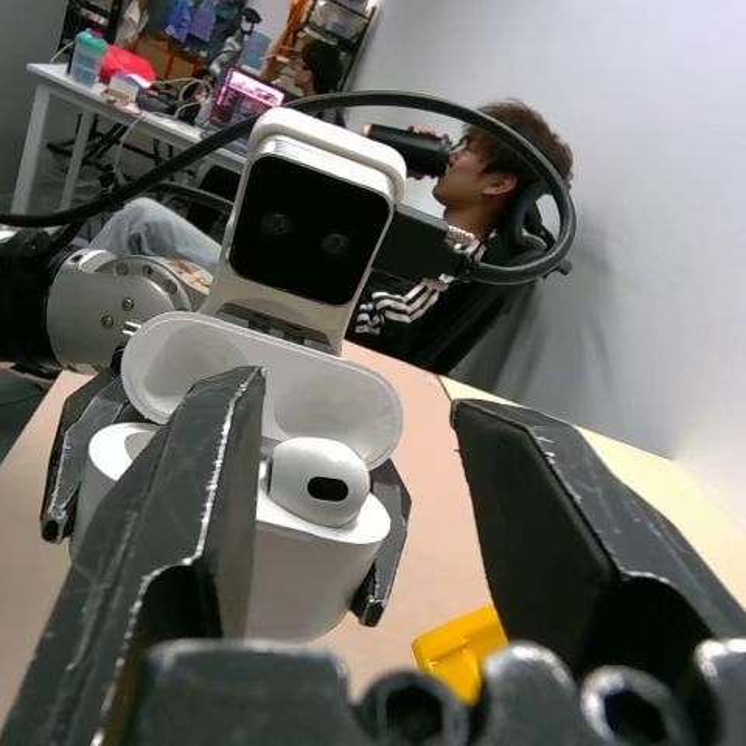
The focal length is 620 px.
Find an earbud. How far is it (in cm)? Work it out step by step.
Pixel: (319, 481)
Endpoints: (271, 454), (364, 501)
Size in pixels = sqrt((364 - 271)^2 + (501 - 454)^2) = 104 px
Physical size: about 1.9 cm
Distance from the camera = focal length * physical size / size in pixels = 620 * 1.9 / 104 = 11.3 cm
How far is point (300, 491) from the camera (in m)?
0.110
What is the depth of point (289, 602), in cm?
11.6
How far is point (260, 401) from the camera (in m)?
0.090
